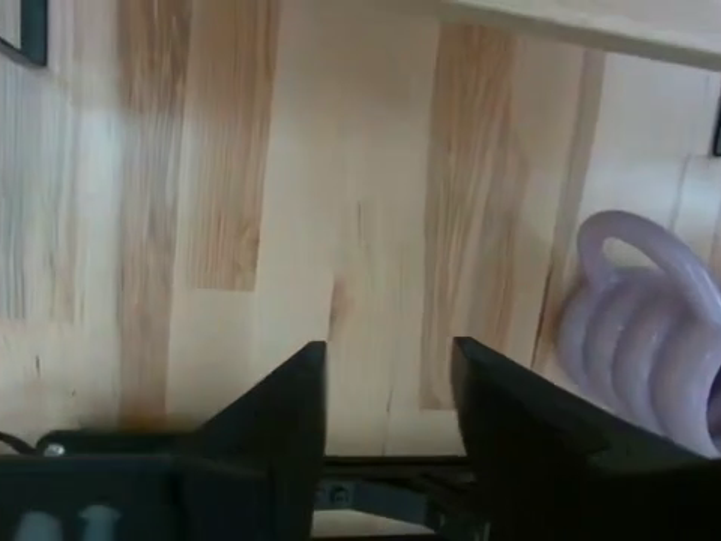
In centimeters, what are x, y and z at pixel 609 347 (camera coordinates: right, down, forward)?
(13.1, 4.1, 26.0)

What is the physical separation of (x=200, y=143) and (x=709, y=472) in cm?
25.1

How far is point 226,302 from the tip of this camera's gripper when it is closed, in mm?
175

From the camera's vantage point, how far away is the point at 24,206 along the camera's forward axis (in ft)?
0.771

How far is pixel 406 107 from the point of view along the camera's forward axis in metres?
0.272

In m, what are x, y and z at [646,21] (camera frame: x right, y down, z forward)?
(0.080, -0.070, 0.139)

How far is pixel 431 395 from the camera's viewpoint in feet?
0.990

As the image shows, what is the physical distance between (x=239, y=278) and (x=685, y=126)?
11.59 inches

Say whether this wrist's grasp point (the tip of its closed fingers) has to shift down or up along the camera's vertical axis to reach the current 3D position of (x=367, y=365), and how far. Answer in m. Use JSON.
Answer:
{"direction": "down", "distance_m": 0.037}

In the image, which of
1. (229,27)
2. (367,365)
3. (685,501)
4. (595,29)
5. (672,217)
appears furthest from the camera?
(672,217)

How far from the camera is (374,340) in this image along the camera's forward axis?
28.8 centimetres

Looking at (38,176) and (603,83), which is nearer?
(38,176)

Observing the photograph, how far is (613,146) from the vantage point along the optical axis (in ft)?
1.003

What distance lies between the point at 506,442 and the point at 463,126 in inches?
9.18

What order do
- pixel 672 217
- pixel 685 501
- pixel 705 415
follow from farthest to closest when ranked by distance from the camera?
1. pixel 672 217
2. pixel 705 415
3. pixel 685 501

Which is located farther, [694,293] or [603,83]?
[603,83]

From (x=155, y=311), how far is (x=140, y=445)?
0.233 feet

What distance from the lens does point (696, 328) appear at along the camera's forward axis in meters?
0.219

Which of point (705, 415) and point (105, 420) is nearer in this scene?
point (705, 415)

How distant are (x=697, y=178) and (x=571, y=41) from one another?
23.8 centimetres

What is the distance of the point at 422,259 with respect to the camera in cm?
28.7

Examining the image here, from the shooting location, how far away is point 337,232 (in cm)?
27.3

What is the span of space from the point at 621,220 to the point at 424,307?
11.3 cm

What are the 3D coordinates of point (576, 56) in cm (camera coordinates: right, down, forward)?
(12.7, -12.6, 29.1)

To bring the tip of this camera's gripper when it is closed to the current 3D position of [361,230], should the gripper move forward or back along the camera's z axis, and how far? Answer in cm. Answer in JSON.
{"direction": "forward", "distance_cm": 16.7}

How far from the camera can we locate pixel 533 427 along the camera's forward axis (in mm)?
69

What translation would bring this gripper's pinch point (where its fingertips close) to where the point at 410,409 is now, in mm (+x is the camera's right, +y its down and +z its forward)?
(25, 65, 190)
